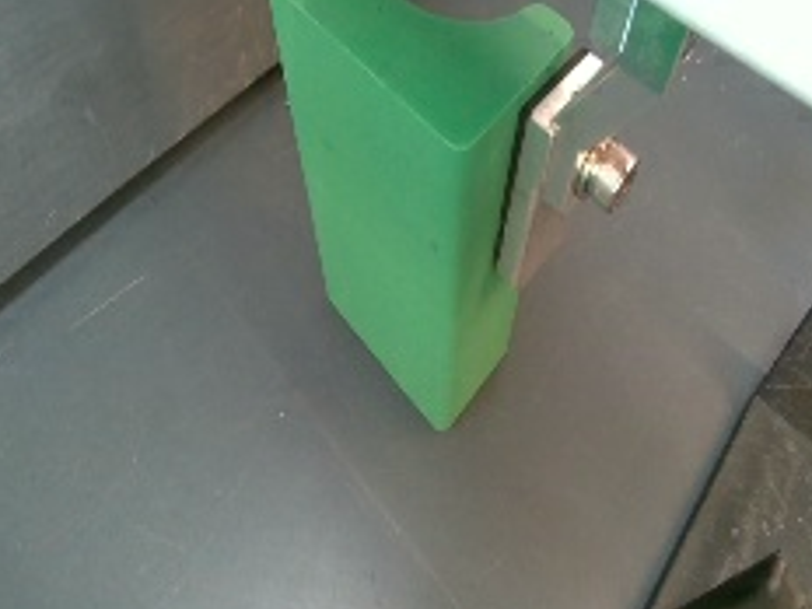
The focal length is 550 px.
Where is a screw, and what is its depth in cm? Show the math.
Pixel: (607, 173)
Edge pixels: (579, 159), (629, 184)
Apparent size = sqrt((629 - 579)^2 + (184 - 159)^2) = 56 px
Actual size: about 1.1 cm
Depth = focal length * actual size / apparent size = 550 * 1.1 / 56 = 10.8 cm
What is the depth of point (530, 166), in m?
0.12
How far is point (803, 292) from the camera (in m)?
0.20
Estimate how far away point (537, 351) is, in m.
0.19
